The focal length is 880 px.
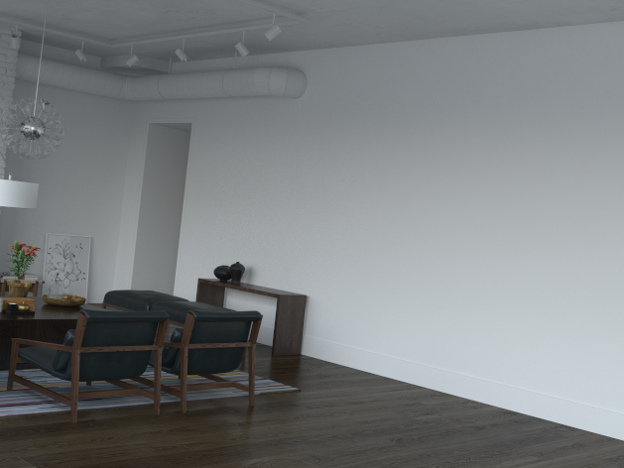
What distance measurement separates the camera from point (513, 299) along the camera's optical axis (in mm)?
7478

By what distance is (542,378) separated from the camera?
7251 mm

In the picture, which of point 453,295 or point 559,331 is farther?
point 453,295

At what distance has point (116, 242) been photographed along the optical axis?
1180 centimetres

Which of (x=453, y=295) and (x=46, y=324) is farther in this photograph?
(x=453, y=295)

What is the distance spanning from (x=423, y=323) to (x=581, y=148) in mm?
2169

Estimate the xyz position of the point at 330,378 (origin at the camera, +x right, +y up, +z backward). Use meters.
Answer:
(0.17, -1.30, -8.02)

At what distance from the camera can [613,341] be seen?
6.84 meters

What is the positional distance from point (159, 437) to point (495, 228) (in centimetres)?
361

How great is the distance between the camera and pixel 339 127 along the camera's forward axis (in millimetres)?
9038

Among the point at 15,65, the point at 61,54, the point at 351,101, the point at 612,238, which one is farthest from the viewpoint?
the point at 61,54

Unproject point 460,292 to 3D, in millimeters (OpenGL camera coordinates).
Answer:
(1319, -511, -7862)

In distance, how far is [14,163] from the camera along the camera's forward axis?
1068cm

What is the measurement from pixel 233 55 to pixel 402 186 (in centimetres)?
302

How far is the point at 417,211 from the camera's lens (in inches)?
325

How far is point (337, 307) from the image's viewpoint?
351 inches

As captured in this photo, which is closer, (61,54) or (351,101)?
(351,101)

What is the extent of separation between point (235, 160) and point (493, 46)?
3.58 meters

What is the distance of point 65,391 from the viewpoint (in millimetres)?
6308

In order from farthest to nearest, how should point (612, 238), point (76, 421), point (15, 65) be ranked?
point (15, 65), point (612, 238), point (76, 421)

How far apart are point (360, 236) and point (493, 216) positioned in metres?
1.55

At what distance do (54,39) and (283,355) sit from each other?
4716 mm

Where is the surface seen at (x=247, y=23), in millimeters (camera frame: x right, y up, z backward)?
(-622, 2034, -8382)
